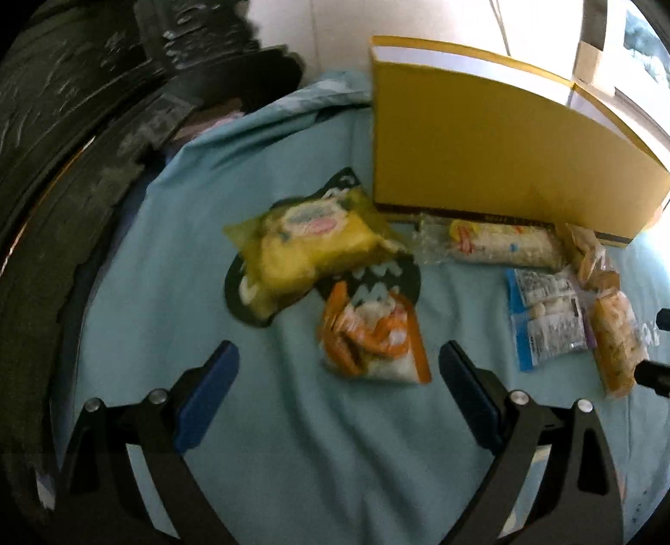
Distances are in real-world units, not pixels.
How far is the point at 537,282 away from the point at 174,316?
10.32 inches

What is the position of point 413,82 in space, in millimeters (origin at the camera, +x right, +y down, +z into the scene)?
(41, -100, 109)

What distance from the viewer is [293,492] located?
0.340 ft

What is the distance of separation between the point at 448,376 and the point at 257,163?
0.26 m

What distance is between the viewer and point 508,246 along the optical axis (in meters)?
0.16

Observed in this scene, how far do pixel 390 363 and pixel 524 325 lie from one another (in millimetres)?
102

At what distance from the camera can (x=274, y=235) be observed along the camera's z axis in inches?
5.78

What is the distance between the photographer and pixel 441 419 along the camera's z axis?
0.399 feet

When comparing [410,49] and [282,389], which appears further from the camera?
[410,49]

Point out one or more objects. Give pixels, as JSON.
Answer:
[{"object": "orange-striped clear packet", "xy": [373, 335]}]

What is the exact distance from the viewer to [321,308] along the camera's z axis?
0.538 feet

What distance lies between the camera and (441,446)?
0.11 meters

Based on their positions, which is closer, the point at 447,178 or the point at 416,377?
the point at 416,377

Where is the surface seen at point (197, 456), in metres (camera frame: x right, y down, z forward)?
(-0.082, 0.110, 0.113)

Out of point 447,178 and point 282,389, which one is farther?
point 447,178

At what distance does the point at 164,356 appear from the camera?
150 millimetres

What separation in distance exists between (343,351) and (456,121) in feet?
0.47

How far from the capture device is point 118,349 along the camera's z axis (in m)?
0.14
